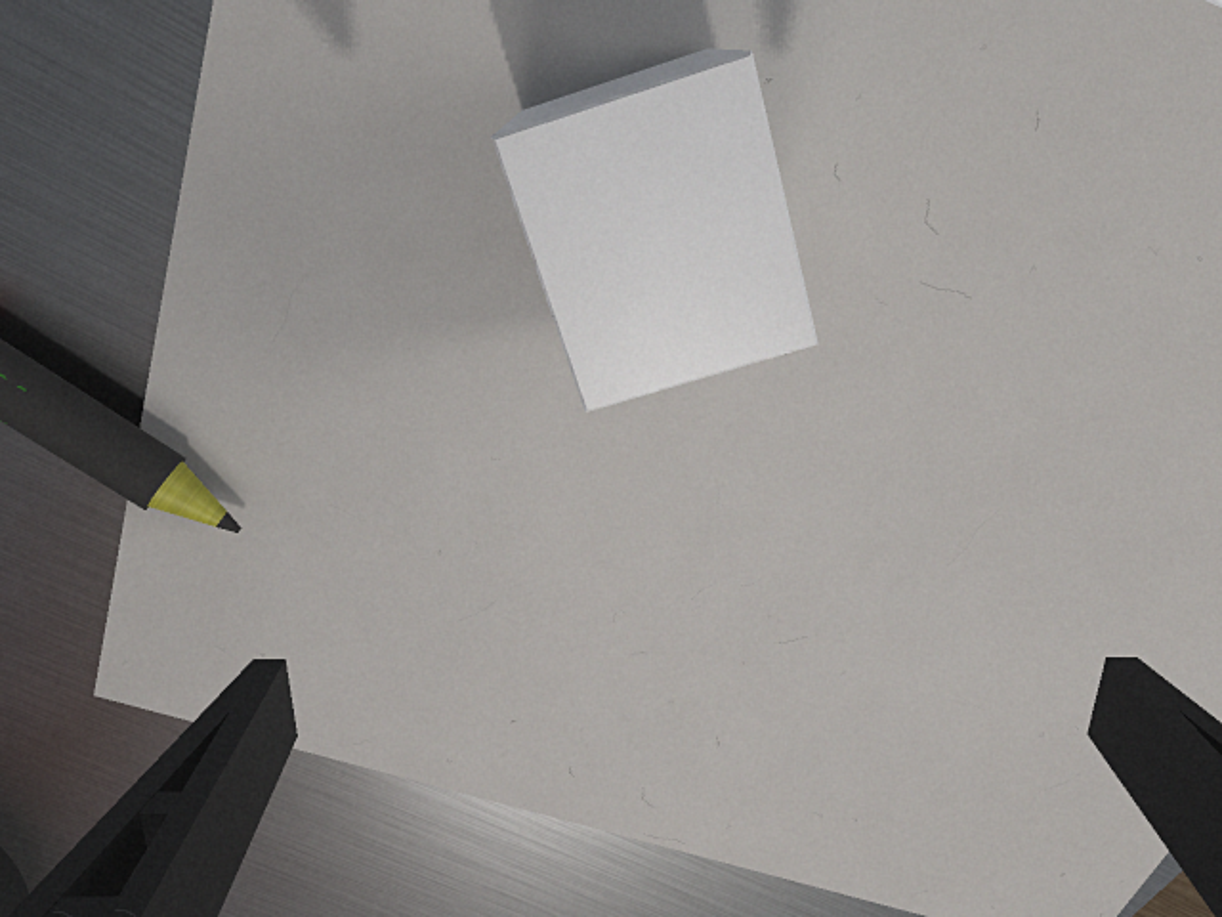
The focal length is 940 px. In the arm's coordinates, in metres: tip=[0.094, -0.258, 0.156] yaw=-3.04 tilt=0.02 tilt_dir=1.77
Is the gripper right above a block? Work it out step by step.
Block: at (659, 226)
Going straight down, the gripper lands at: (641, 322)
Offset right in the picture ≈ 0.000 m
Offset up in the picture ≈ 0.036 m
Picture right, in the arm's axes = (cos(yaw), sin(yaw)) = (cos(-3.04), sin(-3.04)) = (-0.995, -0.101)
Picture up, in the arm's axes = (-sin(yaw), cos(yaw)) = (0.101, -0.995)
Move = offset right * picture right + offset up * picture up = 0.000 * (-0.995, -0.101) + 0.036 * (0.101, -0.995) = (0.004, -0.036) m
Goal = tip + move = (0.094, -0.258) + (0.004, -0.036) = (0.098, -0.294) m
Length of the move = sqrt(0.004^2 + (-0.036)^2) = 0.036 m
Lined up (within 0.02 m)? 0.036 >= 0.02, so no
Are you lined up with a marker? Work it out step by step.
Marker: at (102, 442)
Going straight down, the gripper lands at: (641, 322)
Offset right in the picture ≈ -0.134 m
Offset up in the picture ≈ -0.027 m
Picture right, in the arm's axes = (cos(yaw), sin(yaw)) = (cos(-3.04), sin(-3.04)) = (-0.995, -0.101)
Picture up, in the arm's axes = (-sin(yaw), cos(yaw)) = (0.101, -0.995)
Move = offset right * picture right + offset up * picture up = -0.134 * (-0.995, -0.101) + (-0.027) * (0.101, -0.995) = (0.131, 0.040) m
Goal = tip + move = (0.094, -0.258) + (0.131, 0.040) = (0.225, -0.218) m
Length of the move = sqrt(0.131^2 + 0.040^2) = 0.137 m
Lined up (within 0.02 m)? 0.137 >= 0.02, so no
